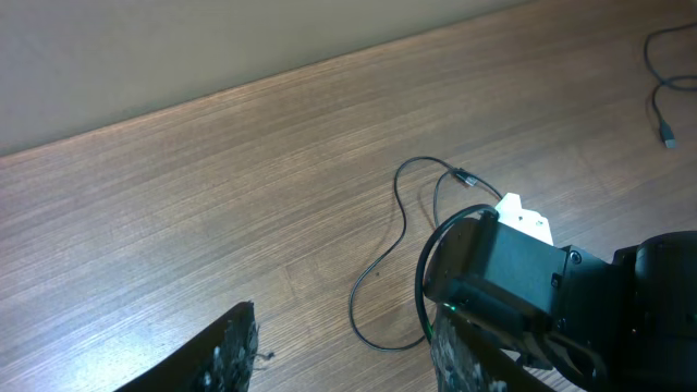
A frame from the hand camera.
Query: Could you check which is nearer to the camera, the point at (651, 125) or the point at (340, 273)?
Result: point at (340, 273)
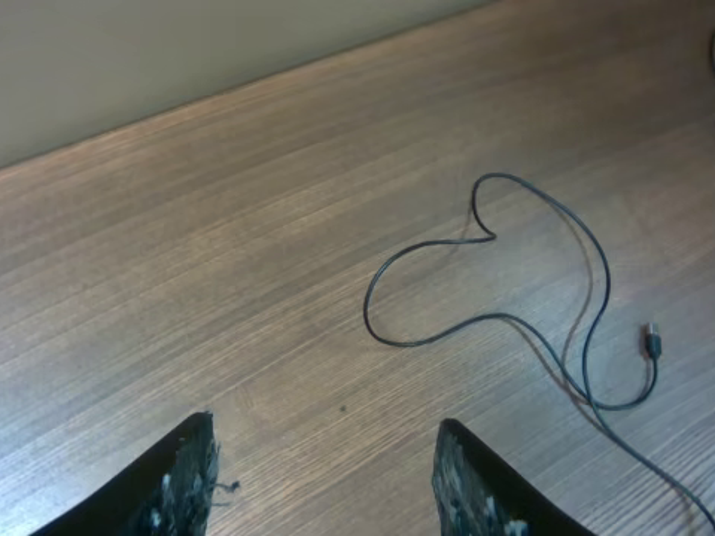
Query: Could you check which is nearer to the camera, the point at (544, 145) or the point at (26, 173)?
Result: point at (26, 173)
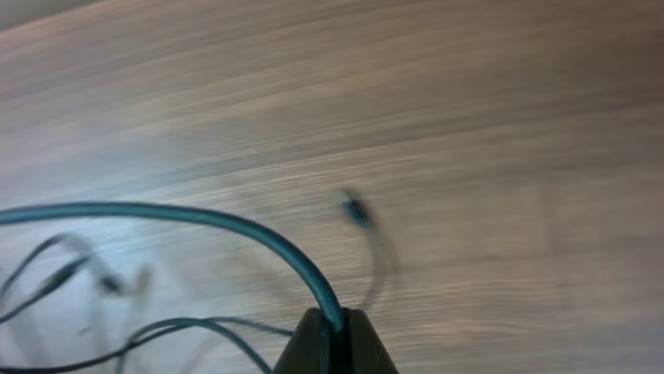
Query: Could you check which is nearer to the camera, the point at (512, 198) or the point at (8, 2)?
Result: point at (512, 198)
